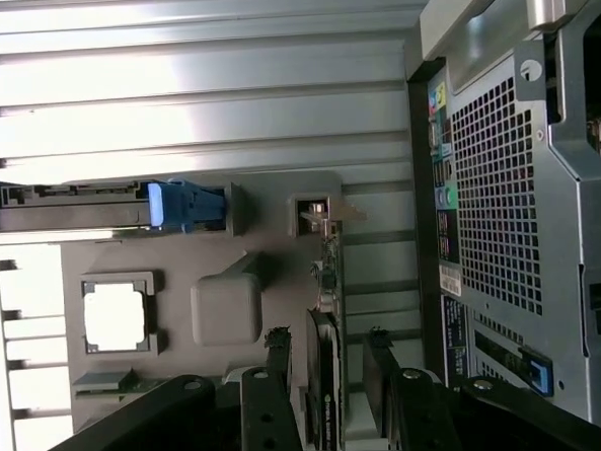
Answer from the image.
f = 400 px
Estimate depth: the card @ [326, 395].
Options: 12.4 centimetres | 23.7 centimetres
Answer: 23.7 centimetres
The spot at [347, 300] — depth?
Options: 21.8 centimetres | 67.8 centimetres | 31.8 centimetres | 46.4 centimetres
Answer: 31.8 centimetres
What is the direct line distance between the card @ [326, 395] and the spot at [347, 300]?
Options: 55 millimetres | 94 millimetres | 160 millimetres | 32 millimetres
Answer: 94 millimetres
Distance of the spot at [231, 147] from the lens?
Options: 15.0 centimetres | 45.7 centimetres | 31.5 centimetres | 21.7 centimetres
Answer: 31.5 centimetres
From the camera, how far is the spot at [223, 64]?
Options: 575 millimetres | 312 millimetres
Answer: 312 millimetres
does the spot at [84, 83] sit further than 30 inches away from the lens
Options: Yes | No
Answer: No
